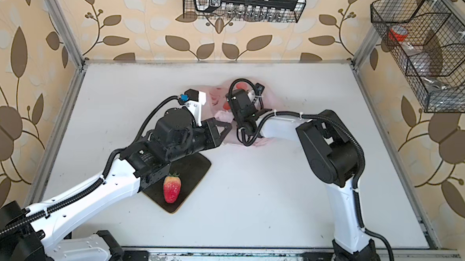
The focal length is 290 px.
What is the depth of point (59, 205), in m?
0.44
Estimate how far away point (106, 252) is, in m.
0.63
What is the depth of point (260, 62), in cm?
123.5
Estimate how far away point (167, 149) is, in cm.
56.7
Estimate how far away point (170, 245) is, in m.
0.80
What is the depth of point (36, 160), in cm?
97.6
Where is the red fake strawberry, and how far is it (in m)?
(172, 183), 0.849 m
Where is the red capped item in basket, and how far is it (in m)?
(399, 32), 0.899 m
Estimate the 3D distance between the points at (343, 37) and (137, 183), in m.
1.02
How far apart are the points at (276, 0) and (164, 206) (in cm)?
67.4
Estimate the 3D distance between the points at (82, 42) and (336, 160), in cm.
104.1
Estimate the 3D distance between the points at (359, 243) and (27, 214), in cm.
65.5
